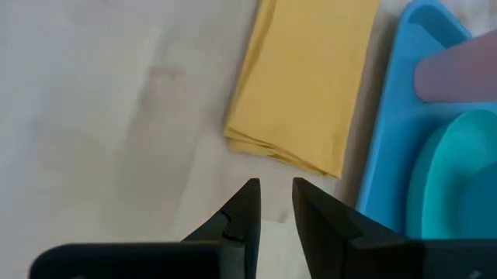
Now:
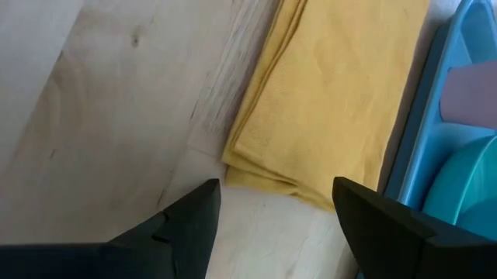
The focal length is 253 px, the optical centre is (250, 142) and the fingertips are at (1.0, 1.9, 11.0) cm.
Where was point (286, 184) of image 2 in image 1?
[266, 147]
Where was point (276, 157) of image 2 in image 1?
[256, 129]
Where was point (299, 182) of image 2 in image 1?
[275, 145]
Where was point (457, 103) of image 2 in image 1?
[428, 86]
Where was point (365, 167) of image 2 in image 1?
[333, 141]
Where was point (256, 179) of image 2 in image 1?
[244, 144]
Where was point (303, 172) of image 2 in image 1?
[277, 139]
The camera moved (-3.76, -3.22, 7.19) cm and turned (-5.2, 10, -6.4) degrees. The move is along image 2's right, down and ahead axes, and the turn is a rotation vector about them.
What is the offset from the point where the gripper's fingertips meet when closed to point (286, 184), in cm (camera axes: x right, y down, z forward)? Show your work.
Same point in image 1: (266, 147)
Lens distortion: small
With the camera's turn undone = (266, 147) rotated by (5.2, -10, 6.4) degrees = (222, 123)
Disparity in x = 222 − 286 = -64 px
Pixels from centre = 222 − 250 = -28 px
Depth = (focal length × move right − pixels from centre × move ahead) ÷ disparity = (253 × (-3.76) − (-28) × 7.19) ÷ (-64) = (-951.28 − (-201.32)) ÷ (-64) = -749.96 ÷ (-64) = 11.7 cm
Right of the camera = (x − centre x) × depth ÷ focal length = (286 − 250) × 11.7 ÷ 253 = 1.7 cm
Down from the camera = (y − centre y) × depth ÷ focal length = (184 − 142) × 11.7 ÷ 253 = 1.9 cm
From the fingertips = (right, down, depth) − fingertips = (1.7, 1.9, 11.7) − (1.0, 1.9, 11.0) = (0.7, 0.0, 0.7) cm
Between the fingers? maybe
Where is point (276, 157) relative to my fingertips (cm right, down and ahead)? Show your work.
Same point in image 1: (256, 129)
Lens distortion: small
With the camera's turn undone = (256, 129) rotated by (5.2, -10, 6.4) degrees = (214, 104)
Disparity in x = 214 − 276 = -62 px
Pixels from centre = 214 − 250 = -36 px
Depth = (focal length × move right − pixels from centre × move ahead) ÷ disparity = (253 × (-3.76) − (-36) × 7.19) ÷ (-62) = (-951.28 − (-258.84)) ÷ (-62) = -692.44 ÷ (-62) = 11.2 cm
Right of the camera = (x − centre x) × depth ÷ focal length = (276 − 250) × 11.2 ÷ 253 = 1.2 cm
Down from the camera = (y − centre y) × depth ÷ focal length = (157 − 142) × 11.2 ÷ 253 = 0.7 cm
From the fingertips = (right, down, depth) − fingertips = (1.2, 0.7, 11.2) − (1.0, 1.9, 11.0) = (0.2, -1.2, 0.2) cm
Between the fingers? maybe
